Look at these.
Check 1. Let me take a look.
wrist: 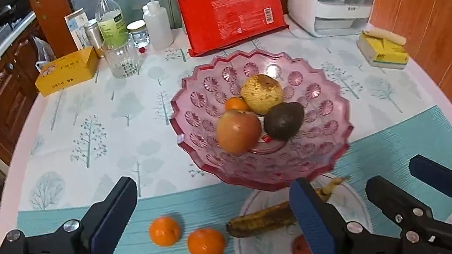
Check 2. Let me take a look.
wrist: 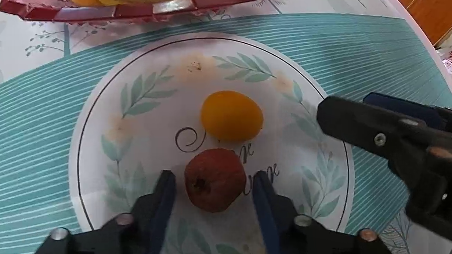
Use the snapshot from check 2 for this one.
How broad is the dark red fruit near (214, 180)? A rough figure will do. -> About 32 millimeters
